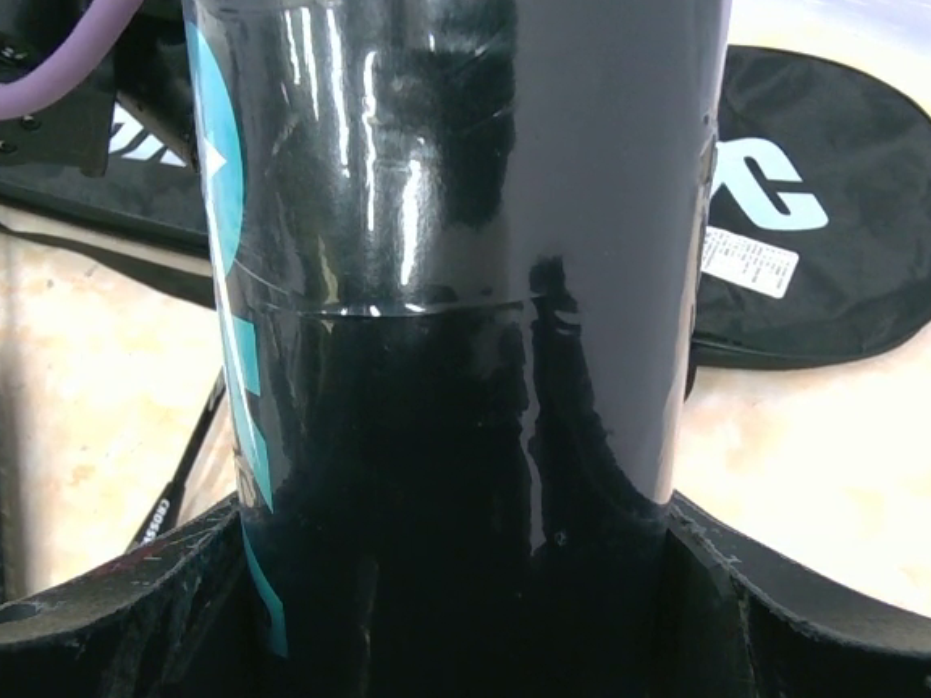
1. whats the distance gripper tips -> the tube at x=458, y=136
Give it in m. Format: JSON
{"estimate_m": 0.093}
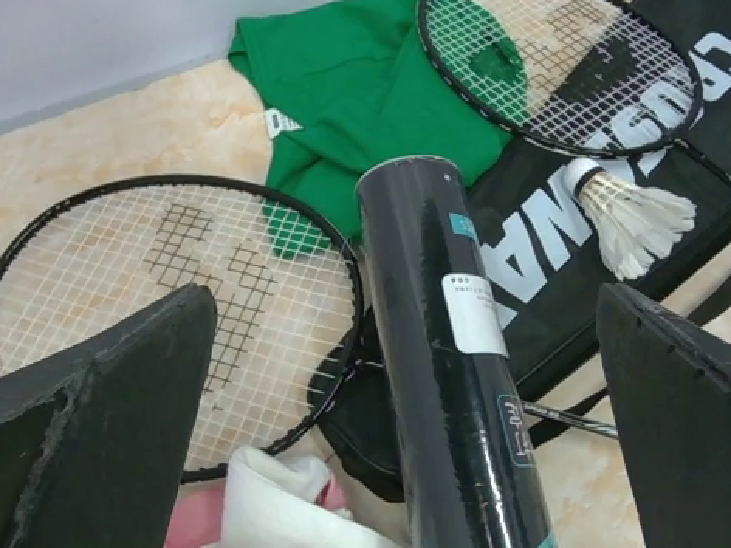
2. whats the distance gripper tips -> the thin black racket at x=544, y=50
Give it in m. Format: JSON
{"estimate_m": 0.428}
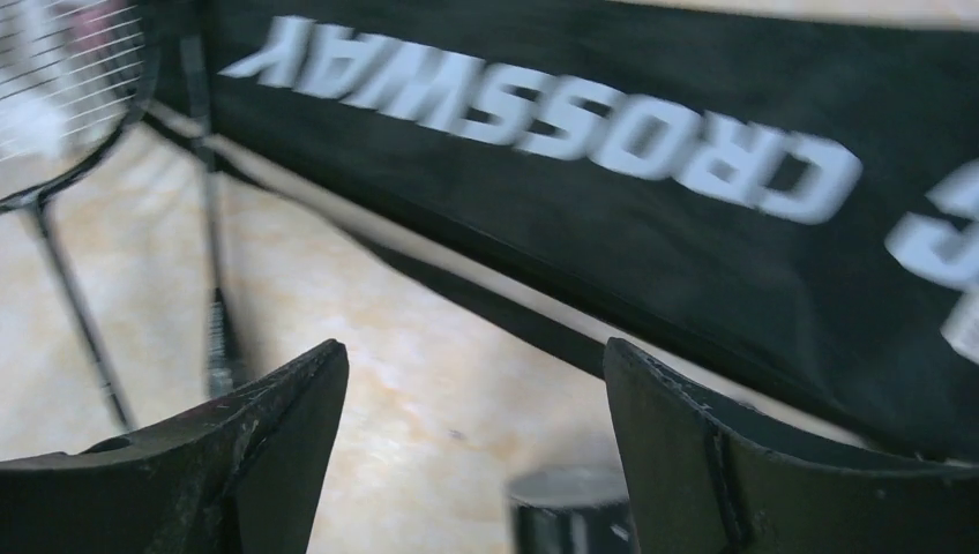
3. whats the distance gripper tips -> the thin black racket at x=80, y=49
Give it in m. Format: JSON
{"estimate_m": 0.372}
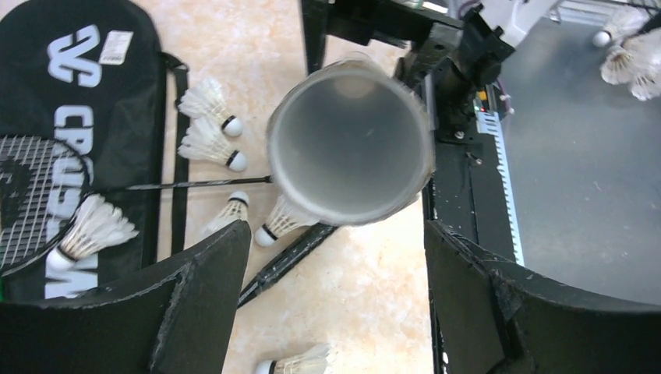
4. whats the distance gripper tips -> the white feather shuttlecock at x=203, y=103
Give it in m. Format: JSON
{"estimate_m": 0.387}
